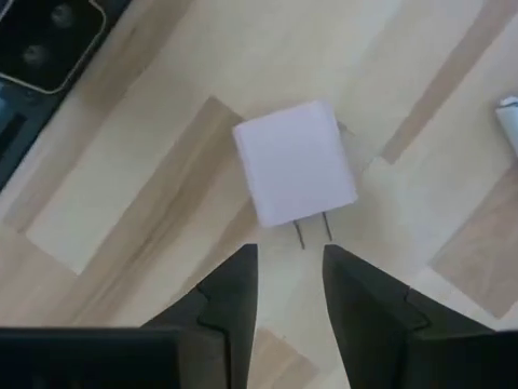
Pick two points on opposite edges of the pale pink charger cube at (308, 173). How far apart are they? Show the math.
Actual size ≈ 4.1 cm
Edge pixels: (251, 191), (348, 162)
Size in the image = √((348 − 251)² + (191 − 162)²) = 101 px
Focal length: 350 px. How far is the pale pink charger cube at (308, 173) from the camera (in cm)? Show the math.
Depth = focal length × actual size / size in the image = 350 × 4.1 / 101 = 14.2 cm
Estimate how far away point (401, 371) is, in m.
0.060
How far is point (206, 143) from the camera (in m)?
0.165
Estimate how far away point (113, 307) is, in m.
0.174
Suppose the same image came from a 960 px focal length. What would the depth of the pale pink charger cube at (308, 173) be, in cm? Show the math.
Depth = focal length × actual size / size in the image = 960 × 4.1 / 101 = 39.0 cm
